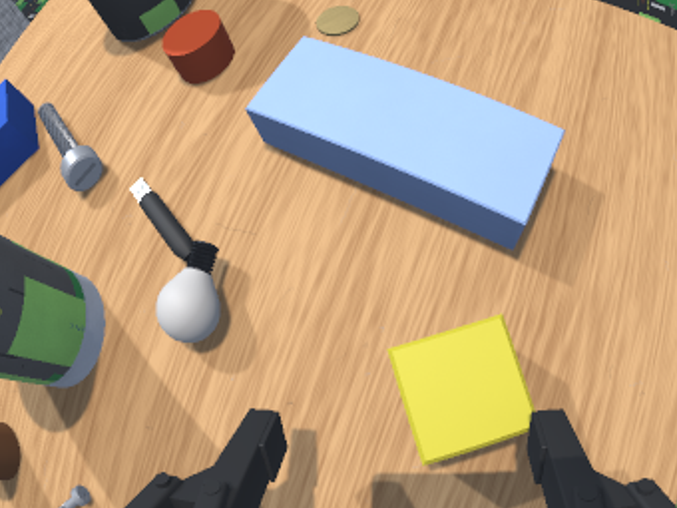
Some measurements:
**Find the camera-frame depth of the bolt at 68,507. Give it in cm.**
17.2 cm

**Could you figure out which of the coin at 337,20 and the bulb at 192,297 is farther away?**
the coin

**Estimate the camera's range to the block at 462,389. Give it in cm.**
13.0 cm

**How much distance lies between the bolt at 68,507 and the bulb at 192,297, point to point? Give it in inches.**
5.0 in

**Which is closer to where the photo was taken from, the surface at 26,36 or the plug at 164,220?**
the plug at 164,220

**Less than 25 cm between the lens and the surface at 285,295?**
yes

